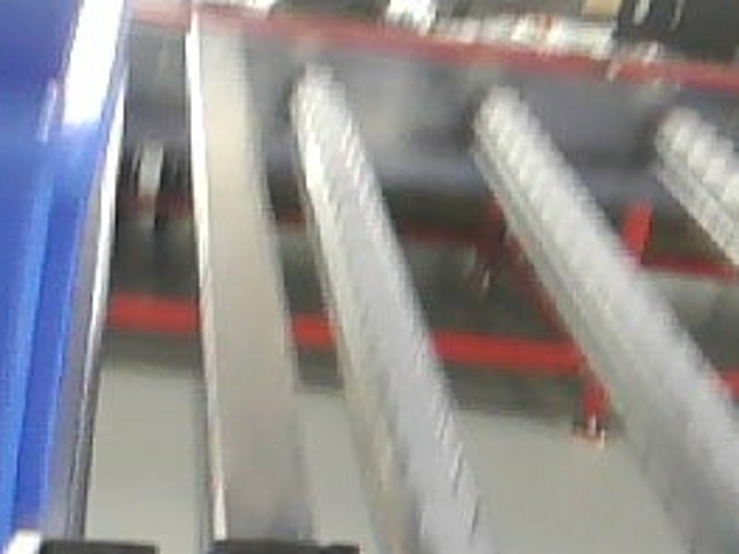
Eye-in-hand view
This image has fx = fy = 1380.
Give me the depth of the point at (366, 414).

27.6 in

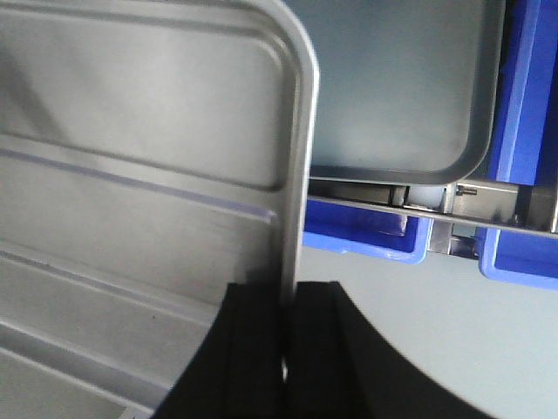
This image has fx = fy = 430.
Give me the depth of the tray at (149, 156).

5.7 in

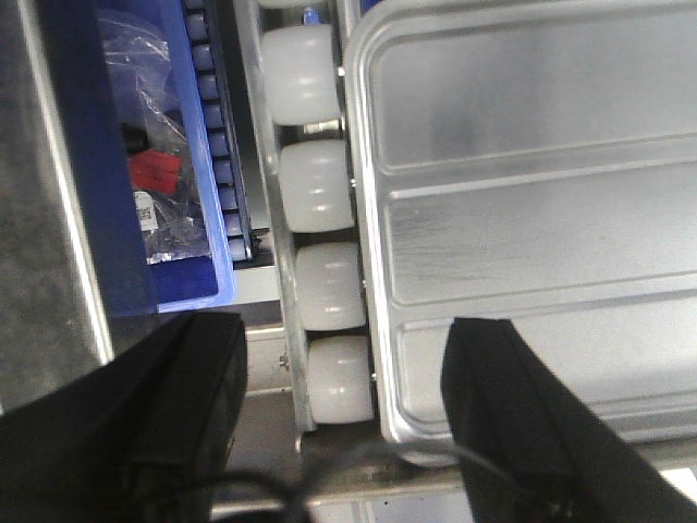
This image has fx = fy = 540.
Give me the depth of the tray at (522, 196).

6.7 in

